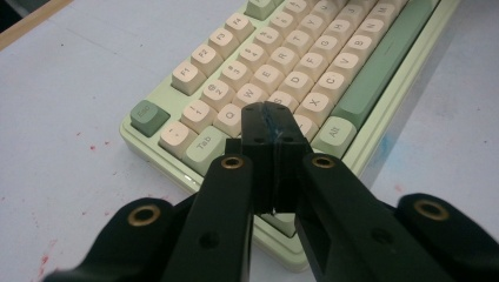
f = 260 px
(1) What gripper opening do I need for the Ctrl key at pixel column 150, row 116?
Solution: 0.019 m
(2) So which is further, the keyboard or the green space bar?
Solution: The keyboard
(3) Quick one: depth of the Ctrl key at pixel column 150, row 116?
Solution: 0.155 m
